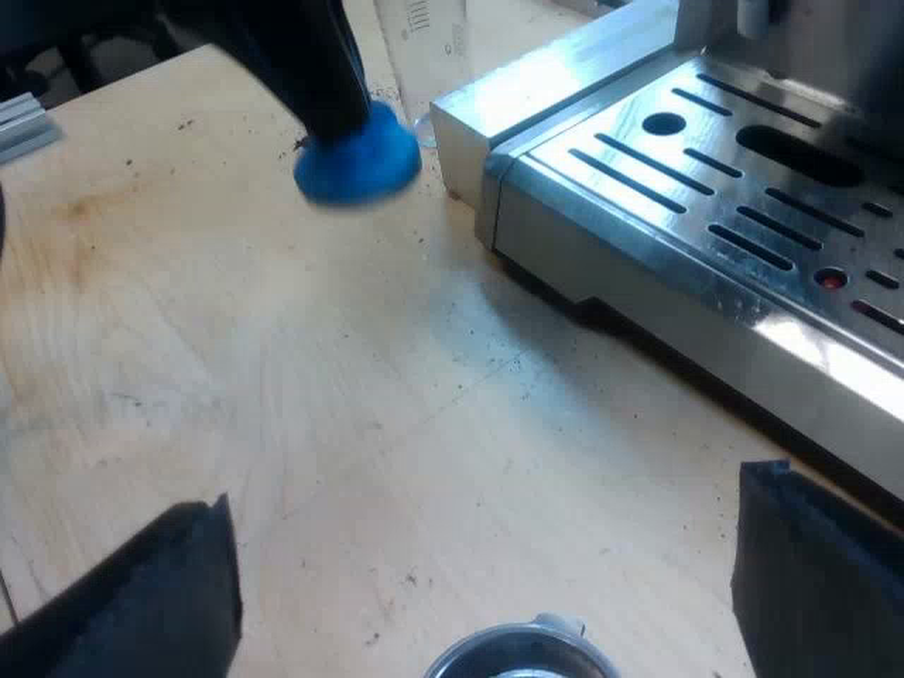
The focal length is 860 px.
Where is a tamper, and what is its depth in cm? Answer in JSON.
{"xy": [359, 158], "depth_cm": 31.5}
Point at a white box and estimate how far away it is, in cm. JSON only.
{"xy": [424, 43], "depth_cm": 45.0}
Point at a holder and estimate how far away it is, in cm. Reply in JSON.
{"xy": [516, 654], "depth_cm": 25.1}
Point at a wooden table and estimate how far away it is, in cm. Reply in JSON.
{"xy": [353, 410], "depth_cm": 36.3}
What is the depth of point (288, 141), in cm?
52.3
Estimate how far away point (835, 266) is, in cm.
30.3
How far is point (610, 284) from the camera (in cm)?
34.5
